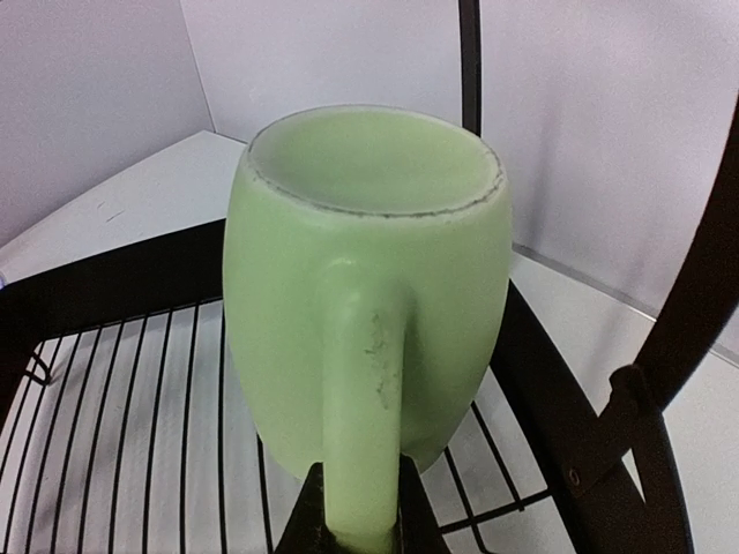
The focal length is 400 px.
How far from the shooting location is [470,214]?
70 millimetres

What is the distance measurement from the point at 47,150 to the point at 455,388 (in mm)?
597

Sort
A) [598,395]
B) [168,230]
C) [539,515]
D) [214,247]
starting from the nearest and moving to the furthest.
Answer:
[539,515] → [598,395] → [214,247] → [168,230]

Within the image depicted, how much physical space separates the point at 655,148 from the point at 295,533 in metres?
0.235

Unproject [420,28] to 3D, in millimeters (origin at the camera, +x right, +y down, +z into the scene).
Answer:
(42, -175, 239)

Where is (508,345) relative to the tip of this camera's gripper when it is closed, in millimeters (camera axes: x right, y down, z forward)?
(56, -27, 47)

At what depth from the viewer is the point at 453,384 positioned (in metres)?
0.090

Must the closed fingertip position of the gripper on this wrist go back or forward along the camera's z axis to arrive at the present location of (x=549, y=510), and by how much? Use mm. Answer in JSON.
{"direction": "forward", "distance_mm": 20}

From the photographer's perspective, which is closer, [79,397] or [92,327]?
[79,397]

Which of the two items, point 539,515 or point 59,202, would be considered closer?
point 539,515

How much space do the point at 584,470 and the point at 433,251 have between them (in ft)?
0.257

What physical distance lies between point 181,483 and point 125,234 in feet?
0.958

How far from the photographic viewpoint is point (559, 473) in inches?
4.51

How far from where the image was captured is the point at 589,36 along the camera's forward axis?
6.39 inches

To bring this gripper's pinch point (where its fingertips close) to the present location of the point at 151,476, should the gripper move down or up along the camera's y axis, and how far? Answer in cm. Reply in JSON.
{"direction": "down", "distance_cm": 3.5}

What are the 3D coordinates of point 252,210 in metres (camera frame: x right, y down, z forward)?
(-0.020, -0.013, 0.072)

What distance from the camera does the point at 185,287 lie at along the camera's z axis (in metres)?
0.208

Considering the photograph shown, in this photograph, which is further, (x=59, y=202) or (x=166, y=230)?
(x=59, y=202)

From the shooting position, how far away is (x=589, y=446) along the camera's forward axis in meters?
0.085

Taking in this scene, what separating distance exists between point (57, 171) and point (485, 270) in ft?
1.974

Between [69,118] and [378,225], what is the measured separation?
58.2 cm

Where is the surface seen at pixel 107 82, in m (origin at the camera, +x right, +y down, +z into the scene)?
(-0.357, -0.276, 0.434)

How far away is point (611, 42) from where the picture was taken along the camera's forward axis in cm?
15.5

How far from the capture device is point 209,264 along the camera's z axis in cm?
20.3

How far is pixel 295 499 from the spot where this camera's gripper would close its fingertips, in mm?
56

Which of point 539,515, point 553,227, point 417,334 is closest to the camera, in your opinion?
point 417,334

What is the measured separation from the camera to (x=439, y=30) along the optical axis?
0.754 feet
